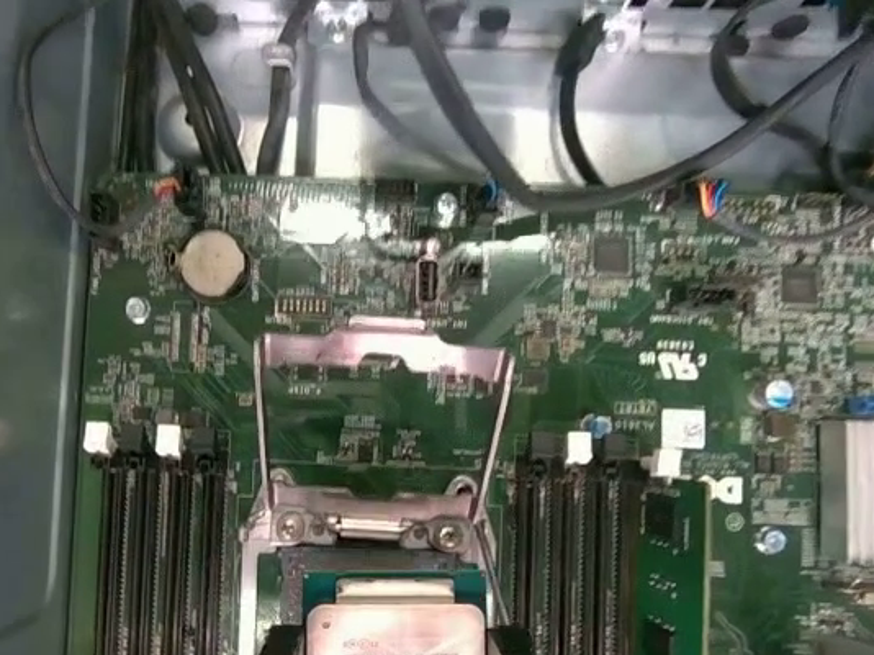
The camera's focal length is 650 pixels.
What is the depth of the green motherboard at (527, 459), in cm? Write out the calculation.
Actual size ~ 21.5 cm
Edges: (92, 446), (820, 469)
Size in pixels = sqrt((820 - 92)**2 + (469 - 446)**2) = 728 px
Depth = focal length * actual size / size in pixels = 650 * 21.5 / 728 = 19.2 cm
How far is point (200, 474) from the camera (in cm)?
19.3
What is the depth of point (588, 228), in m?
0.20
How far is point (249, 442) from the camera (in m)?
0.20
